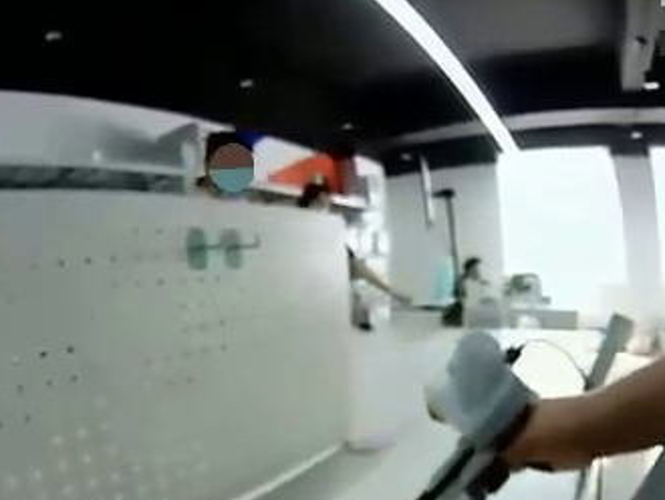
[request] The mounting plate at (55, 398) or pixel (518, 172), farther from camera?
[reply] Pixel (518, 172)
[request] Let me know the depth of pixel (559, 176).
[reply] 16.3 ft
[request] Can you estimate how far the mounting plate at (55, 398) is from pixel (533, 75)?
[reply] 16.0 ft
[request] What depth would a depth sensor at the camera report for pixel (533, 75)?
[reply] 13.0 ft
